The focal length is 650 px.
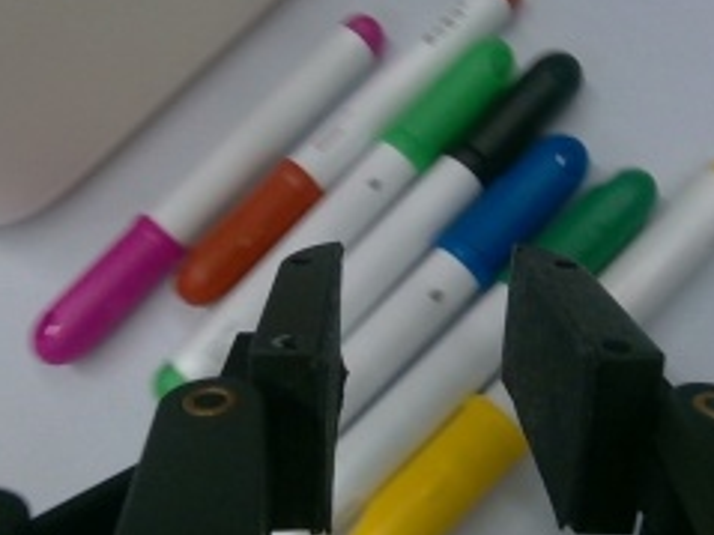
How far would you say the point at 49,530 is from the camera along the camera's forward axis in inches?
2.46

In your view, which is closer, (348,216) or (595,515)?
(595,515)

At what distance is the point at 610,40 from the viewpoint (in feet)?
0.635

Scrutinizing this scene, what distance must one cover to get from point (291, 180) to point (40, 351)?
0.082 m

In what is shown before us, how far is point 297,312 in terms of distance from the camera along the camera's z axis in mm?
82

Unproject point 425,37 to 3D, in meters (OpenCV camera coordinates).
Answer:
(0.020, -0.068, 0.190)

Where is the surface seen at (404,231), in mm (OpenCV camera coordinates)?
(13, -9, 170)

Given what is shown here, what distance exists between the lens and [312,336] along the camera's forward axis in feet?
0.252

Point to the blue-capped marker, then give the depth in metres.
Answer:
(476, 240), 0.165 metres

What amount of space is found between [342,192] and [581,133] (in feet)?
0.234

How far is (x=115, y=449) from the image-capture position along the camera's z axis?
6.91 inches

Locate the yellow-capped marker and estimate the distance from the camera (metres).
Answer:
(440,485), 0.146 metres

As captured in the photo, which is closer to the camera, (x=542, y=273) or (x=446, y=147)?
(x=542, y=273)

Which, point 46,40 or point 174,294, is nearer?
point 46,40

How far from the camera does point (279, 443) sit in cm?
7.6

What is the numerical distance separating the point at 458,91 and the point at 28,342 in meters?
0.144

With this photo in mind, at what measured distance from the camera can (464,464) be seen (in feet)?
0.482

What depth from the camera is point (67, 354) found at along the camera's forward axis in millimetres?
176

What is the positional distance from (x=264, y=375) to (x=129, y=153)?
15.5 cm
